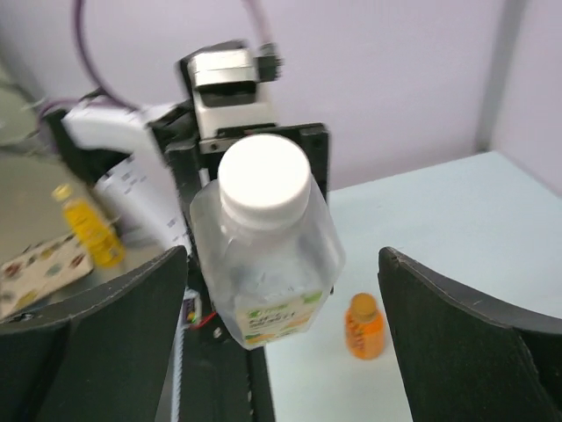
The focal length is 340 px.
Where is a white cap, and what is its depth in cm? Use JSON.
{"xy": [264, 170], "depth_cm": 14.9}
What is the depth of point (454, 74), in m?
0.835
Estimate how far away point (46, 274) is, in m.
0.835
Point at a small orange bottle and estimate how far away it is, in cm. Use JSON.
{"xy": [363, 318], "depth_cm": 50.1}
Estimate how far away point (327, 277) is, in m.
0.192
